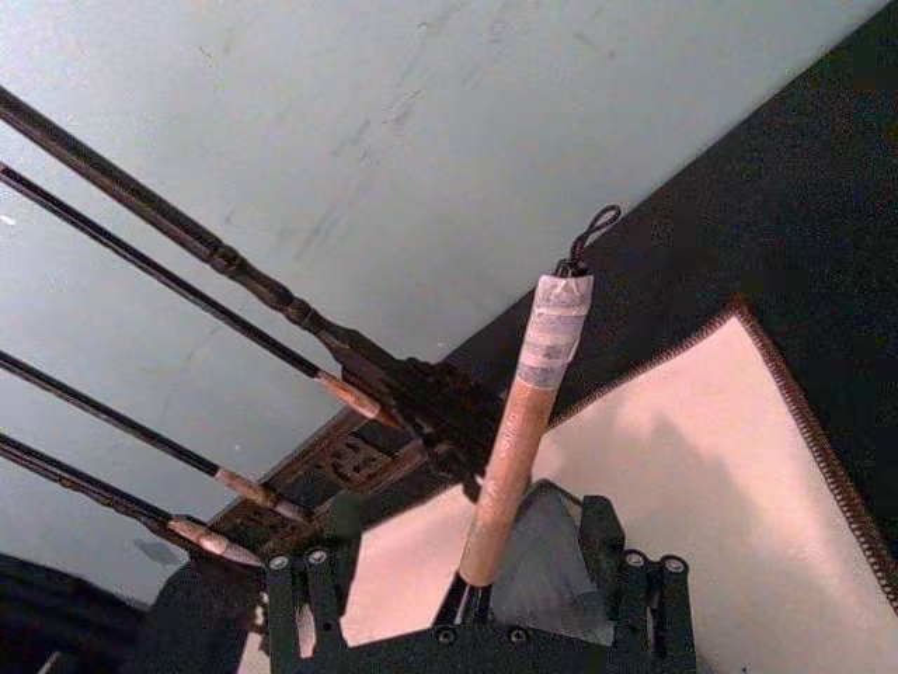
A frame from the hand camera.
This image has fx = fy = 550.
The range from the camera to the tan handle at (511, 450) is 0.17 metres.
